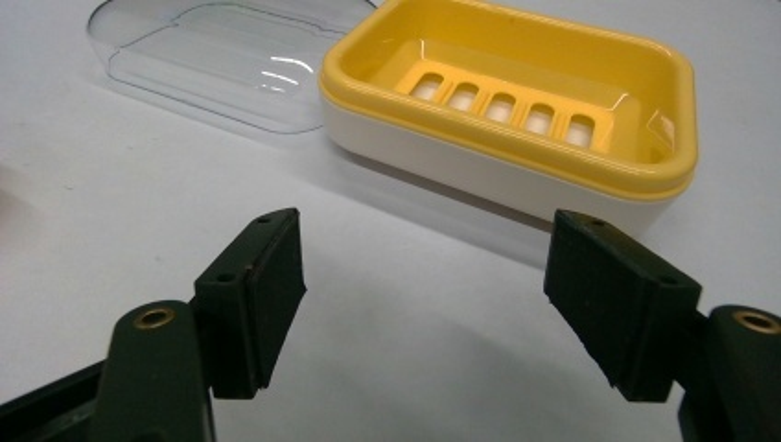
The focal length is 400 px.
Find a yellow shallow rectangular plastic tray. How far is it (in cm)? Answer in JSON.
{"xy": [481, 93], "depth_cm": 18.4}
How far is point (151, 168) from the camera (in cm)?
15.9
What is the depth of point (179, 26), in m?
0.232
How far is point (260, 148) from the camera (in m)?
0.168
